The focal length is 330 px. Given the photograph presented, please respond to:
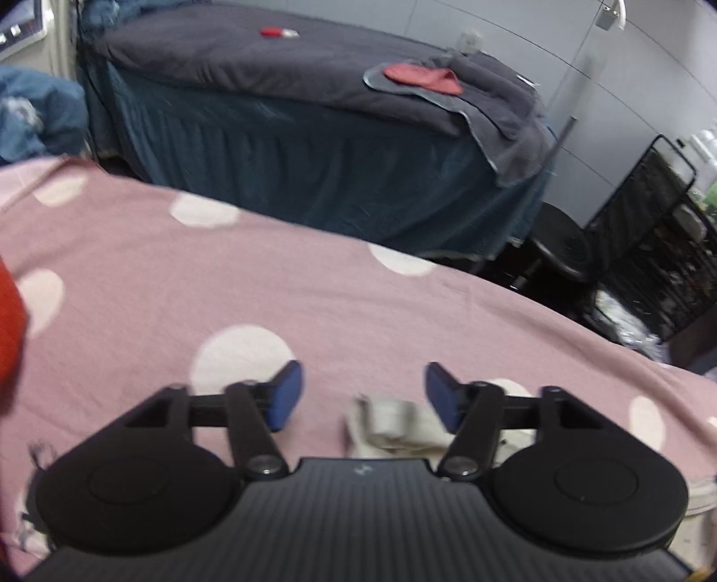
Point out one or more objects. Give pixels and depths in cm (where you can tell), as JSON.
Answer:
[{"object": "garment", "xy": [395, 425]}, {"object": "sheet", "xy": [223, 278], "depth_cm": 23.9}, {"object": "red cloth", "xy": [426, 75], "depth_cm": 50.2}]

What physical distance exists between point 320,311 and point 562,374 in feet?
0.748

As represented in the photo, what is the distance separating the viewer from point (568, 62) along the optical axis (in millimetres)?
763

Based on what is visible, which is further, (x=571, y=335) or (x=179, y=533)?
(x=571, y=335)

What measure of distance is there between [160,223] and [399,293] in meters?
0.221

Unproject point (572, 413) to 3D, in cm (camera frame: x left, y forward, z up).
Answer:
(-6.2, 7.8, -3.7)

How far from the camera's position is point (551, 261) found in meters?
0.785

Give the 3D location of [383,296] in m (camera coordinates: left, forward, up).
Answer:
(-0.018, 0.271, -0.008)

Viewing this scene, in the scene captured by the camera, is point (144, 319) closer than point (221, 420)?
No

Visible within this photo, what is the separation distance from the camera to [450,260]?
785 mm

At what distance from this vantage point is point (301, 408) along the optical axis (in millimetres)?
197

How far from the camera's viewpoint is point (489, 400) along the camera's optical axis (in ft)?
0.290

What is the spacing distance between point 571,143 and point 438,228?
761 mm

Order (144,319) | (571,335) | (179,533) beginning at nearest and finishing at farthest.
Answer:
1. (179,533)
2. (144,319)
3. (571,335)

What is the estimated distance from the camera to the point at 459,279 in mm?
305

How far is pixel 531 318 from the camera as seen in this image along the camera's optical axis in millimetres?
292

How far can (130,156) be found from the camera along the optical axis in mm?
862

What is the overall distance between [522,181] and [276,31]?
76.5cm
